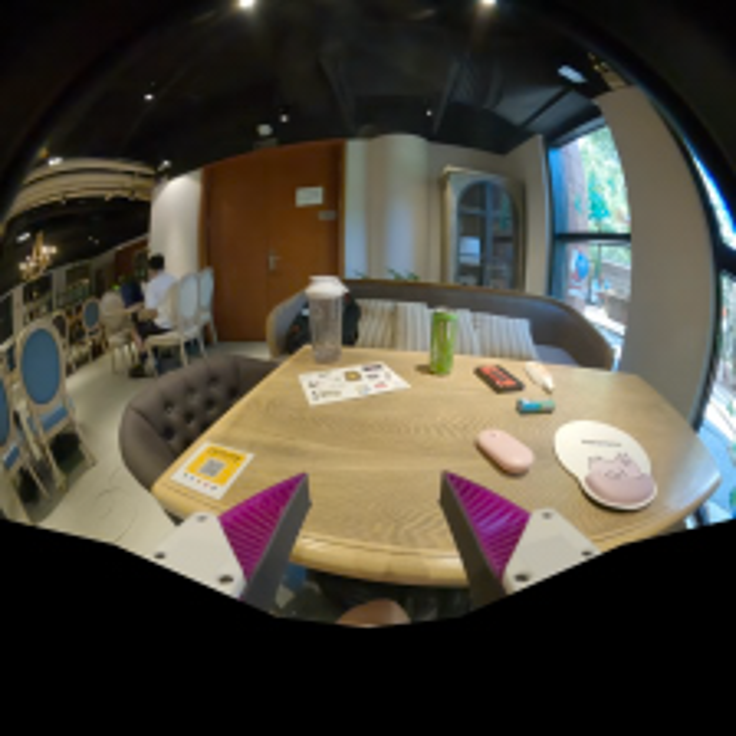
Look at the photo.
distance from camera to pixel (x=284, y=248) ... 3.1 m
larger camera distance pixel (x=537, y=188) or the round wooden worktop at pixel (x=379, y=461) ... pixel (x=537, y=188)
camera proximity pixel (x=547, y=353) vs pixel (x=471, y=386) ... pixel (x=471, y=386)
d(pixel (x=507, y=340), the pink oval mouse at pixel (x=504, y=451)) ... 1.1 m
